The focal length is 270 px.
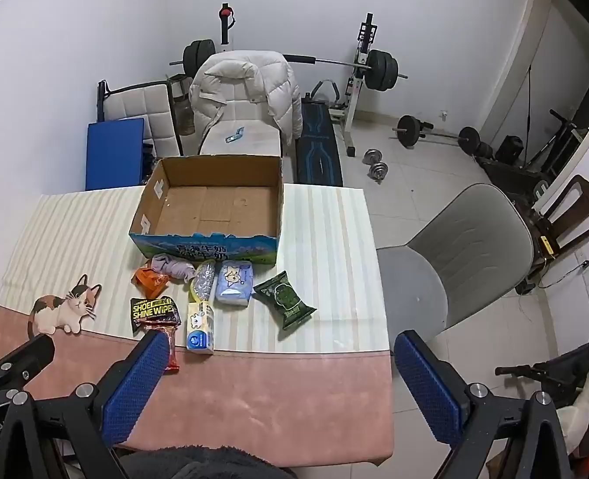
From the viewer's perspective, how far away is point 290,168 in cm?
178.6

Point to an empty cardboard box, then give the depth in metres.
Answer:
(214, 206), 0.690 metres

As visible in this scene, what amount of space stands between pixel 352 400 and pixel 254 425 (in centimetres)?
20.1

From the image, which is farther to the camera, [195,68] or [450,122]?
[450,122]

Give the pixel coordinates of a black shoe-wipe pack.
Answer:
[154,310]

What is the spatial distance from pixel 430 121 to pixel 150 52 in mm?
2489

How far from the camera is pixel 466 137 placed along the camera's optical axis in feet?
7.25

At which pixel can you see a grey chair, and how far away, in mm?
[458, 255], 862 mm

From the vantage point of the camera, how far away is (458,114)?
6.976 ft

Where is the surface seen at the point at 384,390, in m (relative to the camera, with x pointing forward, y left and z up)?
(0.477, -0.191, -0.312)

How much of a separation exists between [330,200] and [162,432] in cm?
70.4

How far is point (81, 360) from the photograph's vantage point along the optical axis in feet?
1.41

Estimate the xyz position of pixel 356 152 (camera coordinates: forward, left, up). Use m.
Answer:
(2.013, -0.493, 0.687)

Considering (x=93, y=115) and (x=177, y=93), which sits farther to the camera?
(x=177, y=93)

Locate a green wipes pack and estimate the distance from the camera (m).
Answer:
(286, 305), 0.525 m

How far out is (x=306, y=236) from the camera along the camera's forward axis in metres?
0.67

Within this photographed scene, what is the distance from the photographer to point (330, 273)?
62.2cm

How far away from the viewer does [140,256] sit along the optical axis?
598mm

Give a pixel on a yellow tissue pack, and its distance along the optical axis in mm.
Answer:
[200, 327], 464 mm

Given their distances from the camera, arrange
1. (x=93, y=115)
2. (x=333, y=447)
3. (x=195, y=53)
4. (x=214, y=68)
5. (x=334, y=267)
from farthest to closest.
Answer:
(x=195, y=53)
(x=214, y=68)
(x=93, y=115)
(x=334, y=267)
(x=333, y=447)

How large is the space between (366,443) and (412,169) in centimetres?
203.1

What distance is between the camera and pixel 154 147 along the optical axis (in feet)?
3.85
